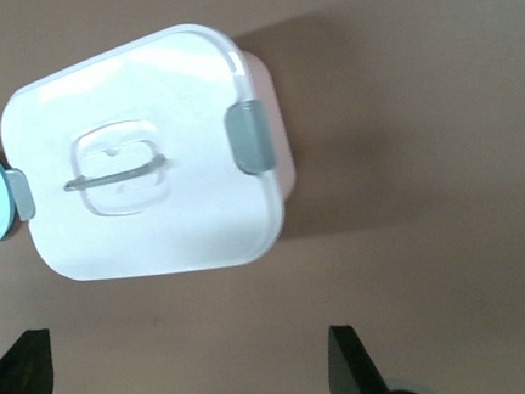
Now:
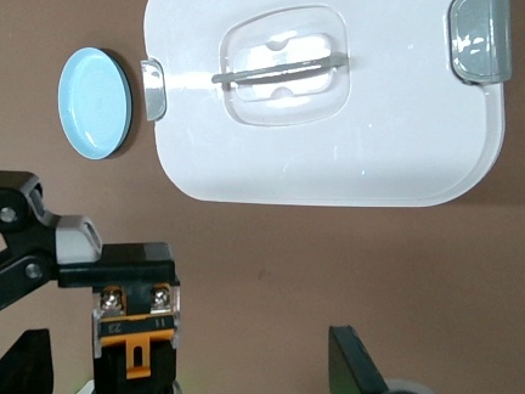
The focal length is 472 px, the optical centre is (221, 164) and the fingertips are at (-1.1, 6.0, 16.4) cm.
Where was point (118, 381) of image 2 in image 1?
out of view
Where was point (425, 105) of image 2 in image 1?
[225, 190]
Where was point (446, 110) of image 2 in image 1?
[239, 193]
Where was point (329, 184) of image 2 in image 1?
[174, 255]
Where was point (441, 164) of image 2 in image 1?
[245, 232]
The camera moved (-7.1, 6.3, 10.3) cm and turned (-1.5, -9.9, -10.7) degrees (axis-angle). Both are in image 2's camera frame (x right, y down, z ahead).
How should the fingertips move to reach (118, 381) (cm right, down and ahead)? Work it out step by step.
Match in image 1: out of view, so can't triangulate
Depth by eye ≈ 19.1 cm
Right of the camera = (x - centre x) × depth / focal length = (118 - 221) × 19.1 / 472 = -4.2 cm
Down from the camera = (y - centre y) × depth / focal length = (381 - 164) × 19.1 / 472 = 8.8 cm
From the fingertips = (right, down, depth) - fingertips = (-4.2, 8.8, 19.1) - (-1.1, 6.0, 16.4) = (-3.1, 2.8, 2.7) cm
Is that point where the fingertips would close? no
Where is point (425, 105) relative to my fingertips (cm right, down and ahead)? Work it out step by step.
Match in image 1: (225, 190)
Lens distortion: small
Without the rotation = (225, 190) rotated by (1.5, 9.9, 10.7) degrees = (303, 186)
Disparity in x = 303 - 425 = -122 px
Pixels from centre = 303 - 221 = 82 px
Depth = (focal length × move right - pixels from centre × move ahead) / disparity = (472 × (-7.1) - 82 × 10.3) / (-122) = (-3351.2 - 844.6) / (-122) = -4195.8 / (-122) = 34.4 cm
Right of the camera ≈ 15.0 cm
Down from the camera ≈ -4.4 cm
From the fingertips = (right, down, depth) - fingertips = (15.0, -4.4, 34.4) - (-1.1, 6.0, 16.4) = (16.1, -10.4, 18.0) cm
Is that point where the fingertips would close? no
